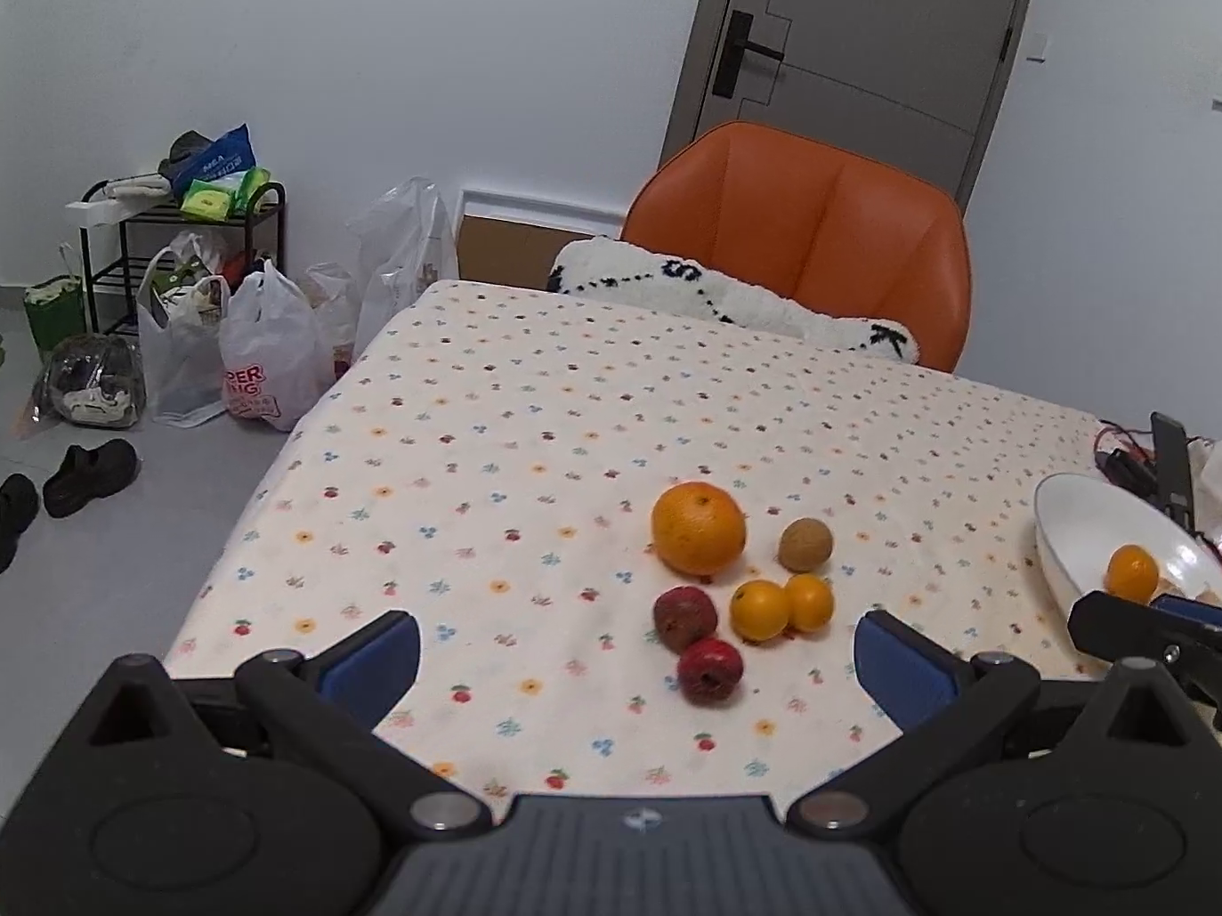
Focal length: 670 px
1. Toward which side of the frame must the white bowl at 1089,517 be moved to get to the large orange at 699,525? Say left or right.
left
2. Would carrying the white bowl at 1089,517 to the red fruit at 708,670 move it farther from the camera or closer to the camera?
closer
3. Given the flower-print cloth at 476,481, is the white bowl at 1089,517 left or right of it in the image?
right
4. To reach the red fruit at 708,670, does the white bowl at 1089,517 need to go left or right, judging by the image?
left
5. Given a maximum jaw aperture of 2 in, is the red fruit at 708,670 too wide to be grasped between the jaws?
nope
6. Taking the large orange at 699,525 as the starting point, is the red fruit at 708,670 up or down in the frame?
down
